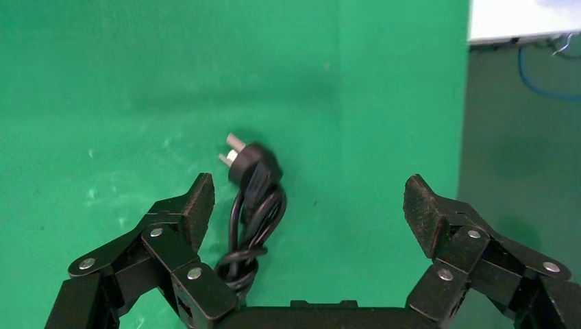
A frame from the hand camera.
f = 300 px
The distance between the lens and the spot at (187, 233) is 12.0 centimeters.
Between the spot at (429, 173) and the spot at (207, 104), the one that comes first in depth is the spot at (207, 104).
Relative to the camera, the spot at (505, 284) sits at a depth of 9.8 centimeters.
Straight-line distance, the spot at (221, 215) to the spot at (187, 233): 12.2 centimeters.
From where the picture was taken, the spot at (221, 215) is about 24.1 centimeters away.
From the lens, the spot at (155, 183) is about 22.8 centimeters away.
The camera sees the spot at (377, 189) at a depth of 25.8 centimeters.
